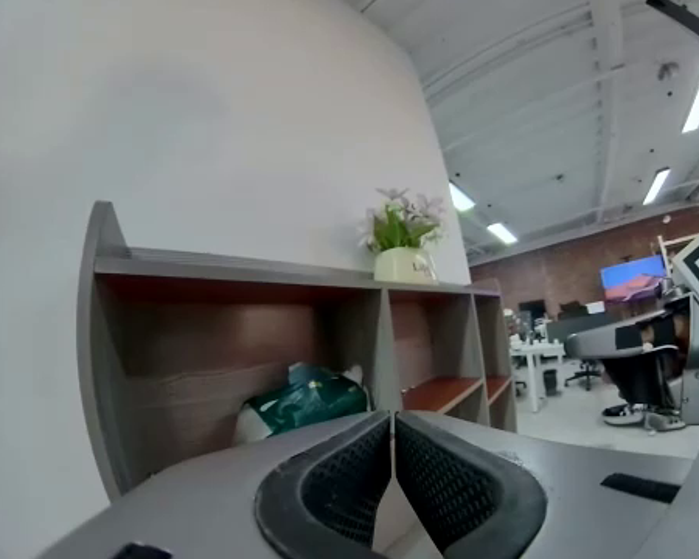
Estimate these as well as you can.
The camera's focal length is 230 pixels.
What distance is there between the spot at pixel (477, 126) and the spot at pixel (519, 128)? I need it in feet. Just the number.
1.5

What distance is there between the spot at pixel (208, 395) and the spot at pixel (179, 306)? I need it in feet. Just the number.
0.4

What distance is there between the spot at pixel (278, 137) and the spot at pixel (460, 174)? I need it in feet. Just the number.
9.2

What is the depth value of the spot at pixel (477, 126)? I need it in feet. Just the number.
6.0

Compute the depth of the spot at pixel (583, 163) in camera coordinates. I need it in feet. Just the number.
6.5

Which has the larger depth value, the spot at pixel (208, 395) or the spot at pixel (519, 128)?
spot at pixel (519, 128)

